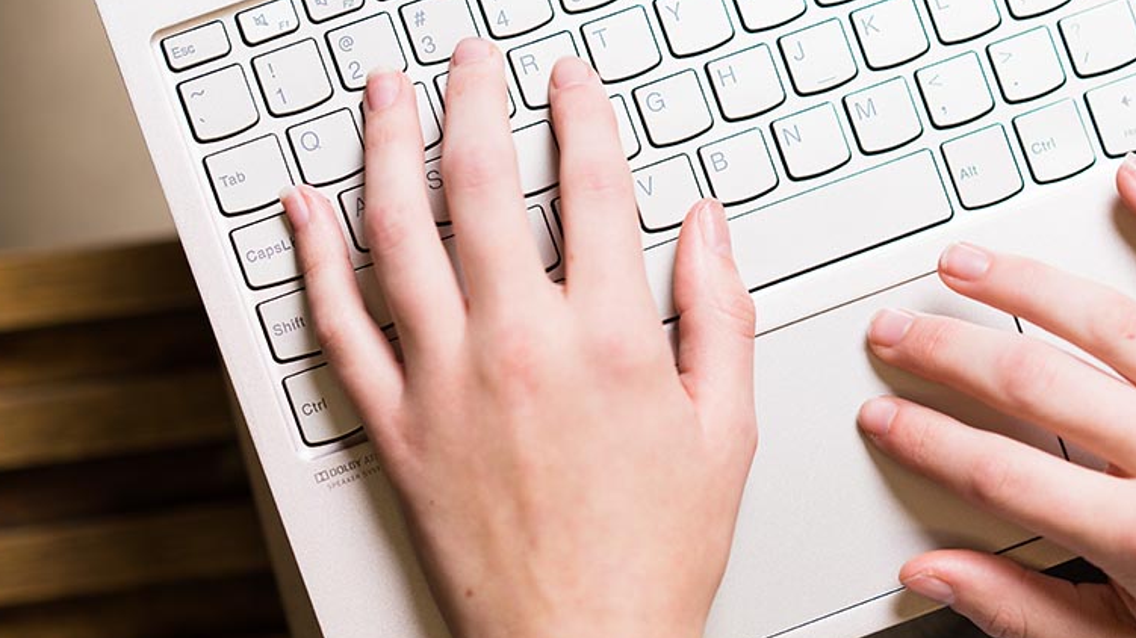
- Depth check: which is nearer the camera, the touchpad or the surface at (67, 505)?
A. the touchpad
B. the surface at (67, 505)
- A
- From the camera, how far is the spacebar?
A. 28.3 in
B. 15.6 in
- B
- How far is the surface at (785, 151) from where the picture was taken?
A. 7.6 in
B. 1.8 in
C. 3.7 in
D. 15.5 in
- D
